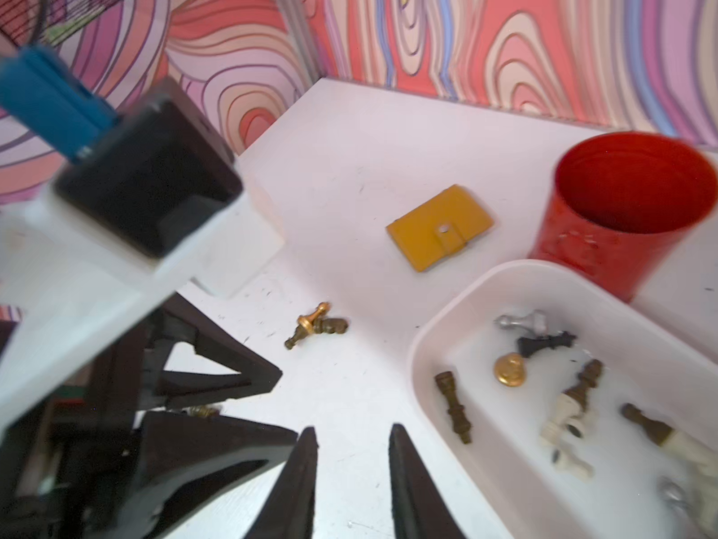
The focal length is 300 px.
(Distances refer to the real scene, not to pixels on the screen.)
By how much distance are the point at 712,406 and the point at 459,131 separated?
398 millimetres

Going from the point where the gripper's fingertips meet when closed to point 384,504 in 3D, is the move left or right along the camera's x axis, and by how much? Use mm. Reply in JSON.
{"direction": "right", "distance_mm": 23}

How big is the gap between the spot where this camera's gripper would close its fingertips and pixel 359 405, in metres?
0.226

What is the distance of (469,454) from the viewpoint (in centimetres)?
26.0

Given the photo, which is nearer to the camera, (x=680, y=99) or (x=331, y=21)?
(x=680, y=99)

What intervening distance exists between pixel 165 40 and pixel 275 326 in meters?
0.498

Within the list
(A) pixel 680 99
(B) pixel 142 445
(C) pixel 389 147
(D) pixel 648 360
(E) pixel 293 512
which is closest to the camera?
(E) pixel 293 512

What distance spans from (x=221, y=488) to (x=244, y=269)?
9.7cm

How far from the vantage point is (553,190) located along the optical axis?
0.759ft

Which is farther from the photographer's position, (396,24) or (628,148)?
(396,24)

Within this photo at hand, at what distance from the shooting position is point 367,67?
2.053ft

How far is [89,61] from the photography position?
1.484 ft

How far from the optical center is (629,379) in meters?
0.250

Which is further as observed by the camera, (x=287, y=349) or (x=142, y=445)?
(x=287, y=349)

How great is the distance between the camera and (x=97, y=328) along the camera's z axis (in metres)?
0.075

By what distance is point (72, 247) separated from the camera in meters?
0.066

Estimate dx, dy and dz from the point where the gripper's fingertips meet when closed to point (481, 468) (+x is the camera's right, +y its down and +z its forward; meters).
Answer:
(0.102, 0.104, 0.158)

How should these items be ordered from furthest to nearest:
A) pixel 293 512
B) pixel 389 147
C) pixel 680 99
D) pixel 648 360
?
pixel 389 147 > pixel 680 99 > pixel 648 360 > pixel 293 512

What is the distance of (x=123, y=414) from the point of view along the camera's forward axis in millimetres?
93

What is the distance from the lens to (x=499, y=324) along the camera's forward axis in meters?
0.303

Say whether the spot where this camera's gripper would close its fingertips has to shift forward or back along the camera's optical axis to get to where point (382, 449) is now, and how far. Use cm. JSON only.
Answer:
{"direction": "forward", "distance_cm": 18.6}

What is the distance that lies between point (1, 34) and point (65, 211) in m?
0.586

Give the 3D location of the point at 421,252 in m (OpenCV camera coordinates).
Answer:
(0.074, -0.019, 0.363)

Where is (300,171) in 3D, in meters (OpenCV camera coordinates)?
(-0.106, -0.162, 0.536)

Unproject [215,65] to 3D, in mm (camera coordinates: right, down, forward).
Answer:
(-277, -365, 573)

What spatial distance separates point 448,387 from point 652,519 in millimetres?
151

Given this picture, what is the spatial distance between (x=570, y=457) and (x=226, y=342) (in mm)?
271
